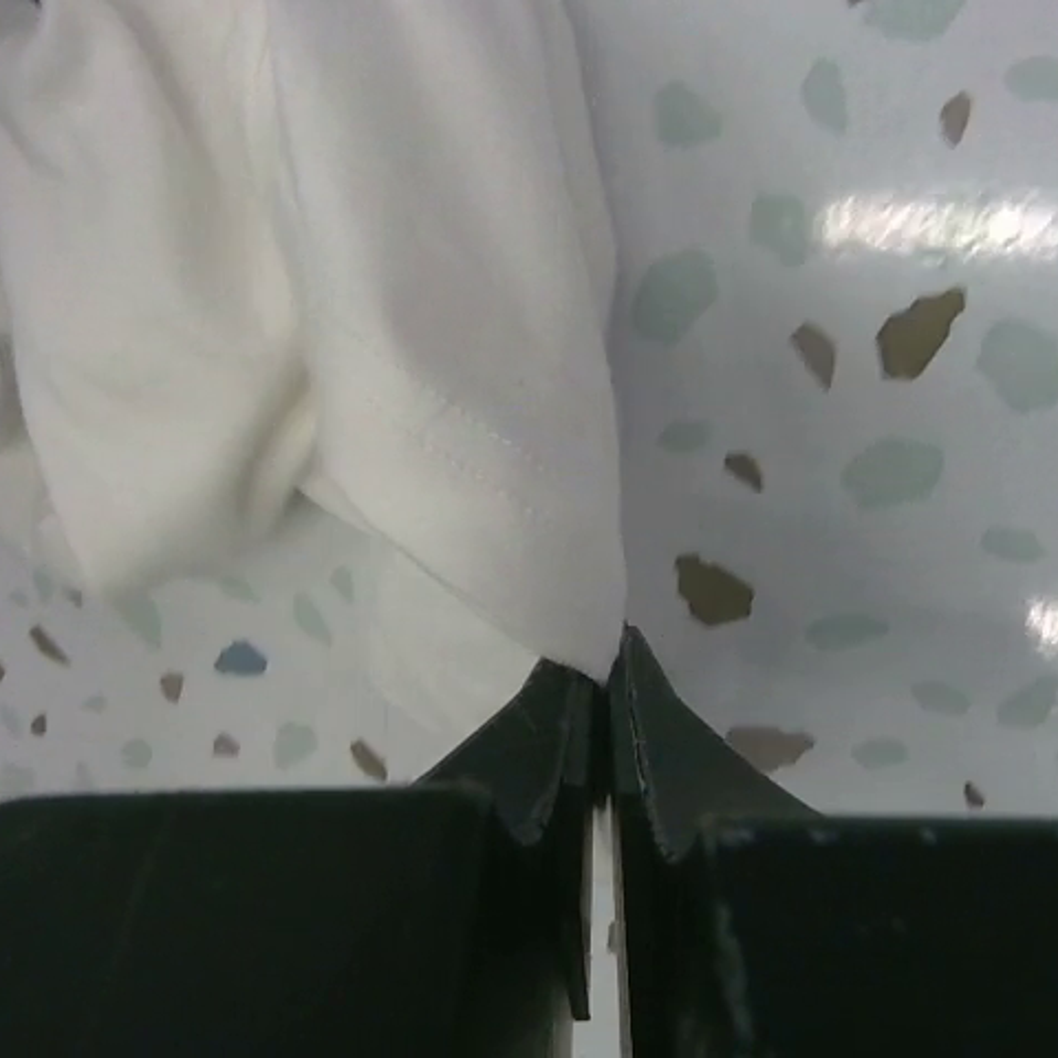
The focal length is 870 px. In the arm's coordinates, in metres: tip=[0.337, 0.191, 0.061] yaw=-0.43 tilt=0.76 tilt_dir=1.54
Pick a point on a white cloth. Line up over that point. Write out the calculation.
White cloth: at (307, 232)
Where the gripper would land: (681, 582)
Offset right in the picture ≈ -0.038 m
Offset up in the picture ≈ 0.067 m
Picture right, in the arm's axes = (cos(yaw), sin(yaw)) = (cos(-0.43), sin(-0.43)) = (0.909, -0.417)
Picture up, in the arm's axes = (-sin(yaw), cos(yaw)) = (0.417, 0.909)
Move = offset right × picture right + offset up × picture up = -0.038 × (0.909, -0.417) + 0.067 × (0.417, 0.909) = (-0.007, 0.077) m
Target = tip + move = (0.337, 0.191) + (-0.007, 0.077) = (0.330, 0.268) m
Length of the move = √((-0.007)² + 0.077²) = 0.077 m
Lined up before moving (within 0.02 m)? 0.077 ≥ 0.02, so no
